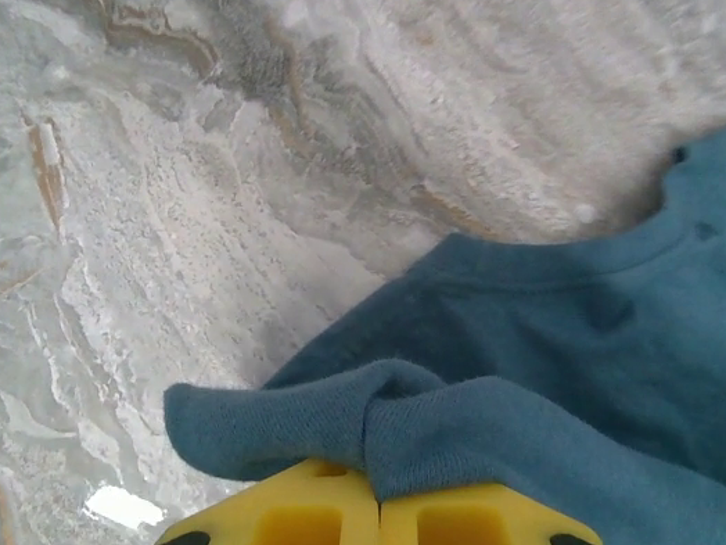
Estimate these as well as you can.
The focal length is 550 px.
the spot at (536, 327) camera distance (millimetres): 263
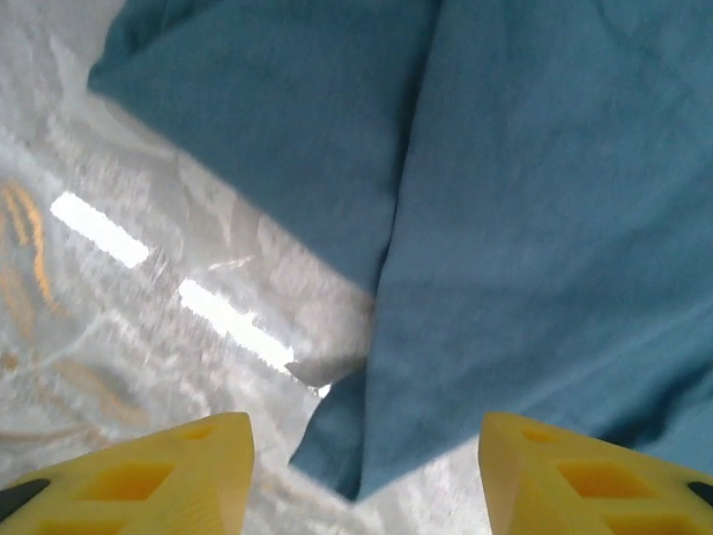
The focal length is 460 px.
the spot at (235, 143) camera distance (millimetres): 124
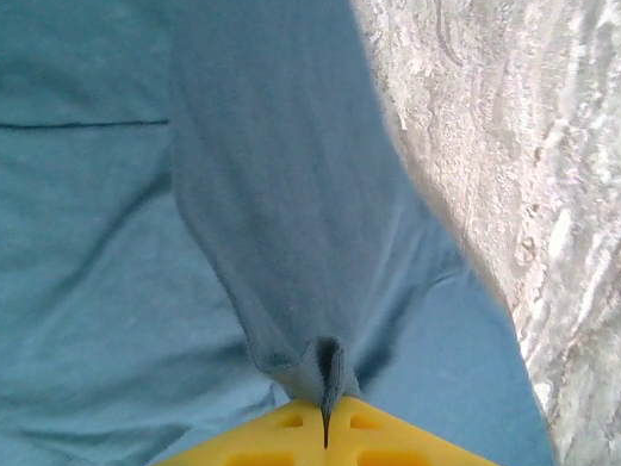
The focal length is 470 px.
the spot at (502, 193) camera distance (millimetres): 264
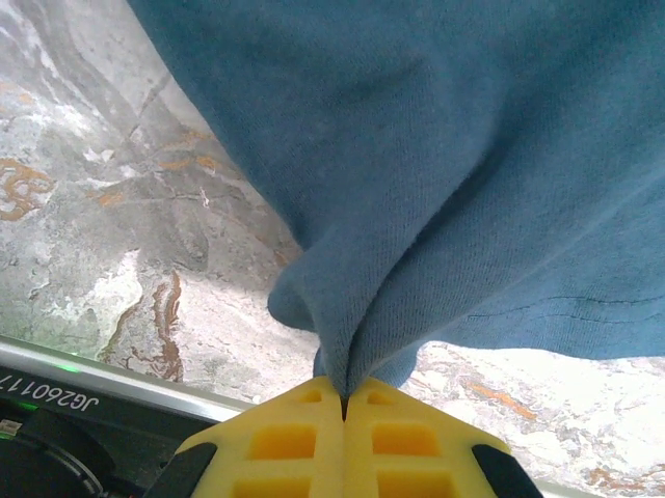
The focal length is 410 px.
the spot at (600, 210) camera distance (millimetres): 90
